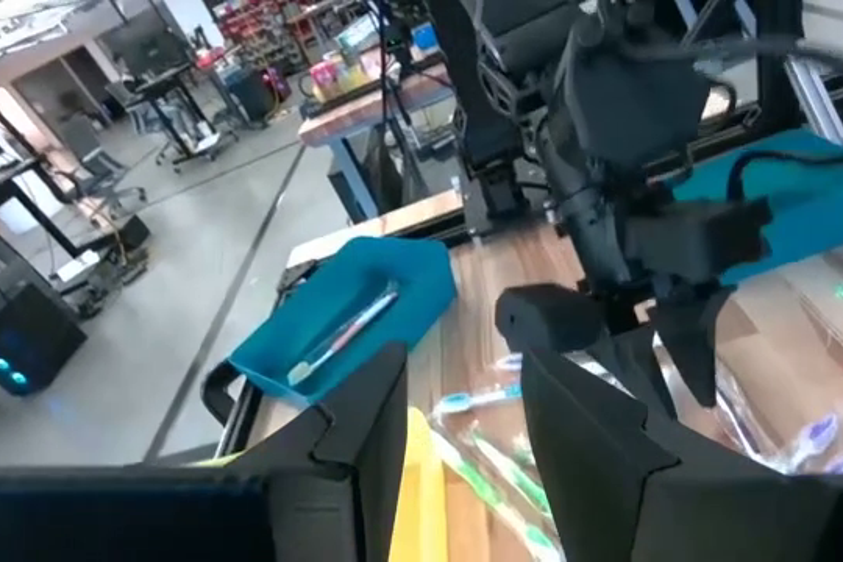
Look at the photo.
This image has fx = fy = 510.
Depth aside, aligning with the yellow bin at [431, 514] needs a move of 7 millimeters to the left and 252 millimeters down.
The forward offset of the yellow bin at [431, 514] from the gripper's fingertips along the gripper's axis is 218 millimeters.
